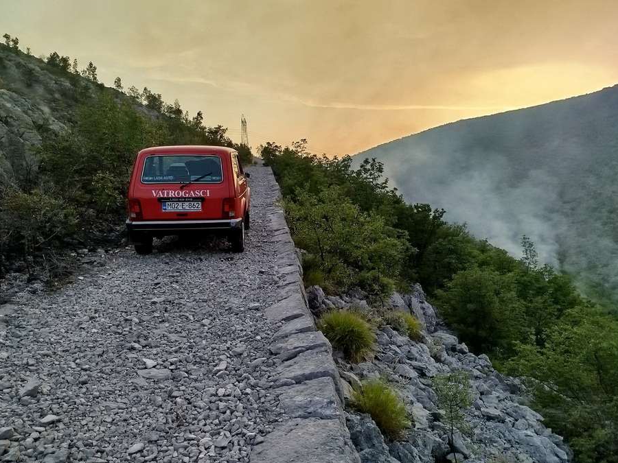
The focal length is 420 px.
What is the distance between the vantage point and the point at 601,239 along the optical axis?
6015cm

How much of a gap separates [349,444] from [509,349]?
56.1 feet

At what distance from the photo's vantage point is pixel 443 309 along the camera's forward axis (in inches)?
728

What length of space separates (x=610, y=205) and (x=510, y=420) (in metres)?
76.6

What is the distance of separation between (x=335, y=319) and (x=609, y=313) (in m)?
40.2

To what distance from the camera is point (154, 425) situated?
10.5 feet

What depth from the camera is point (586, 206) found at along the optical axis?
71644 millimetres

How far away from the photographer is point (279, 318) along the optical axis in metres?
5.06

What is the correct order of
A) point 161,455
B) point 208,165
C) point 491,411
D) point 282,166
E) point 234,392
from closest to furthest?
point 161,455
point 234,392
point 491,411
point 208,165
point 282,166

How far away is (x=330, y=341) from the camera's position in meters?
5.13

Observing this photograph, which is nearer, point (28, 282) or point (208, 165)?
point (28, 282)

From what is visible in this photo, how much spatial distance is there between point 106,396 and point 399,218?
22.3m

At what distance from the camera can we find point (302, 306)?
5.32m

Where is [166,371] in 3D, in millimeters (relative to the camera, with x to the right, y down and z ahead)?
(-1375, 1352, 3988)

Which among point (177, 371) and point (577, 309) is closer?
point (177, 371)

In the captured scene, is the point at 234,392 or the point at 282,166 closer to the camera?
the point at 234,392

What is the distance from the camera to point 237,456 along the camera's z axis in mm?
2882

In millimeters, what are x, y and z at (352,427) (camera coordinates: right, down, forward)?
(357, 1611, 3391)

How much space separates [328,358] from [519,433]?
3.91m

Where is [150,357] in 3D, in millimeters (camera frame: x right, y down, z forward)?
(-1625, 1298, 4245)

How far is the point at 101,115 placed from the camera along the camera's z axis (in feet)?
43.4

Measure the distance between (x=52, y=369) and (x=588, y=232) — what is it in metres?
75.5

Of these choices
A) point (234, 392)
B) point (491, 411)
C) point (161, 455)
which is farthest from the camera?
point (491, 411)
